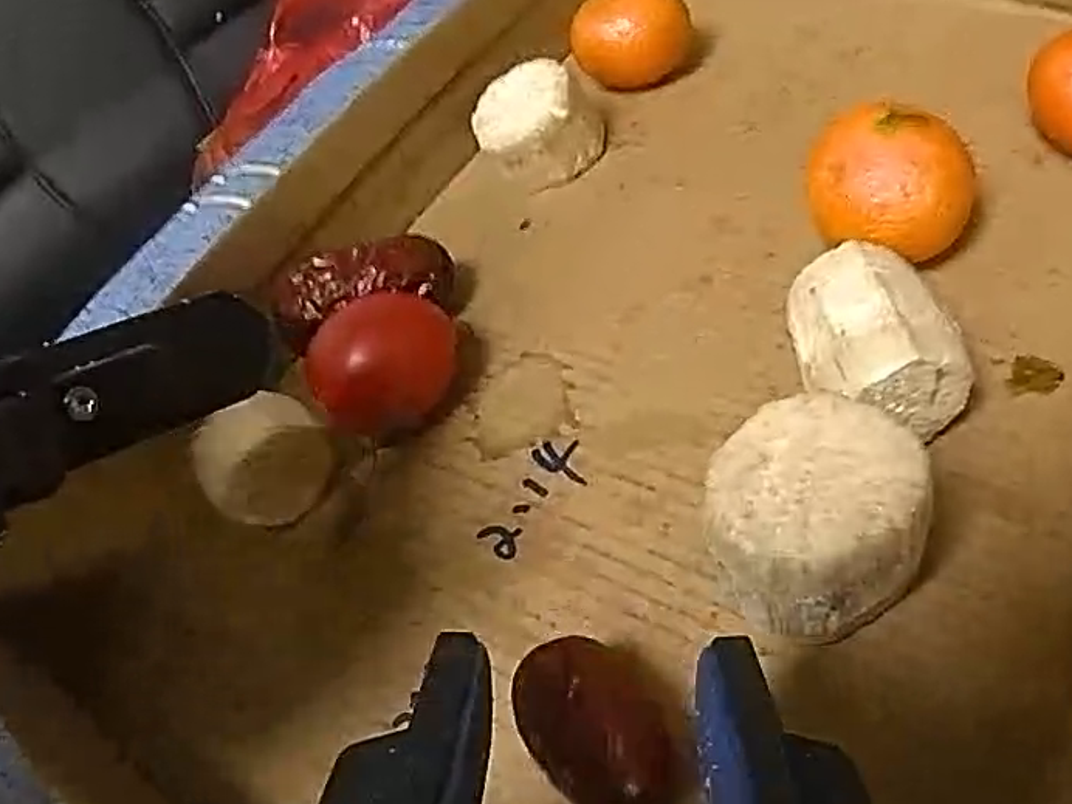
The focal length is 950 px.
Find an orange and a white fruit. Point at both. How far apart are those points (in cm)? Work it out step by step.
Orange: pixel (886, 168), depth ≈ 17.4 cm
White fruit: pixel (817, 504), depth ≈ 13.1 cm
Difference in the image plane ≈ 6.6 cm
Depth difference = 17.4 - 13.1 = 4.3 cm
Straight-line distance = √(difference in the image plane² + depth difference²) = √(6.6² + 4.3²) = 7.9 cm
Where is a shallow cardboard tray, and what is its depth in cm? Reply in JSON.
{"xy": [180, 663], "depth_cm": 18.7}
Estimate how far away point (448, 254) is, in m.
0.241
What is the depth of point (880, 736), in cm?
13.7
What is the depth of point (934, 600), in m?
0.148
